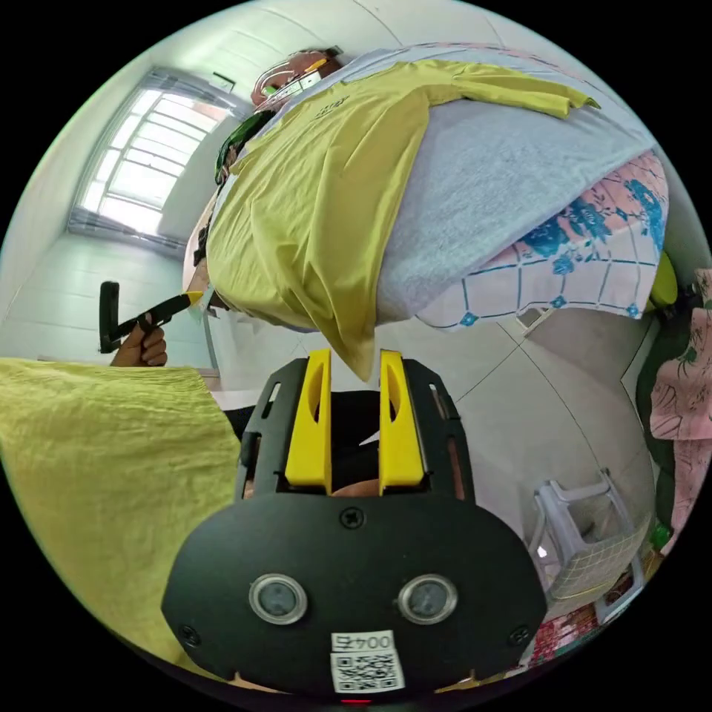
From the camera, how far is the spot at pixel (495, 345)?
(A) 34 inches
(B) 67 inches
A
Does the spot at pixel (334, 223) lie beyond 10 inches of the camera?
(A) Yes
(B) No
B
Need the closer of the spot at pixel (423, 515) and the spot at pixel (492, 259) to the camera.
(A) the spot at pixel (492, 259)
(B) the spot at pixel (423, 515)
B
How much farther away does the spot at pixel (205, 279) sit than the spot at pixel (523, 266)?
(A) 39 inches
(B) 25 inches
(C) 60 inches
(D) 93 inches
C
